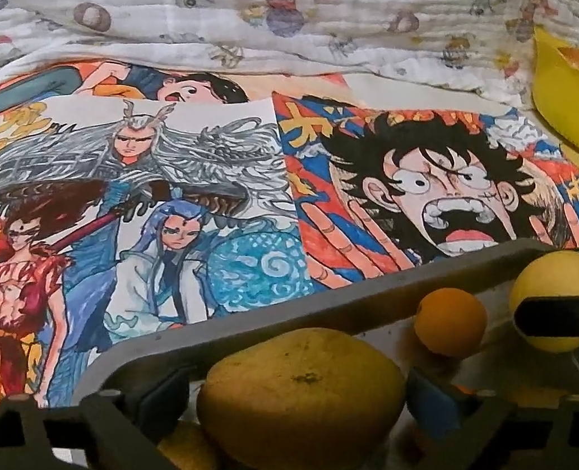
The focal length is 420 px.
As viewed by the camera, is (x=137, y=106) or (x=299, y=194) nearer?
(x=299, y=194)

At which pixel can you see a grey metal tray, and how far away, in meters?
(339, 301), 0.195 meters

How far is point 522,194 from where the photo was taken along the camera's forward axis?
30.6 centimetres

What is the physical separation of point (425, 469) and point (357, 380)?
0.054m

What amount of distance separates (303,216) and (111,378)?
5.73 inches

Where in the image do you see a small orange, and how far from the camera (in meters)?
(451,322), 0.177 meters

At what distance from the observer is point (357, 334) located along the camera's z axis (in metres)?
0.197

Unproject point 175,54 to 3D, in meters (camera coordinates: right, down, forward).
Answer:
(-0.108, -0.173, 0.357)

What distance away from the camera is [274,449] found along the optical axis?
11.0 centimetres

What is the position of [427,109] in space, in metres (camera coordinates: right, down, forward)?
(0.134, -0.124, 0.377)

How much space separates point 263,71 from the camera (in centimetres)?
38.8

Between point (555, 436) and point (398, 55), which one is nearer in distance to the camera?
point (555, 436)

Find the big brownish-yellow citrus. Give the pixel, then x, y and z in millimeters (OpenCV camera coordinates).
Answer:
[301,413], at (3, 50, 109)

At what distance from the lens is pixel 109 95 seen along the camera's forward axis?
0.324 m

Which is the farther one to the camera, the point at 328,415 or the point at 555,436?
the point at 328,415

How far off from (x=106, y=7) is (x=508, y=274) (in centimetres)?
40.0

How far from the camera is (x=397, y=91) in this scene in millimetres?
417

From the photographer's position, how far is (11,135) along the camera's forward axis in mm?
269

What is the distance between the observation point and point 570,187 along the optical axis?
0.969 feet

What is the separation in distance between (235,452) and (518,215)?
272 millimetres
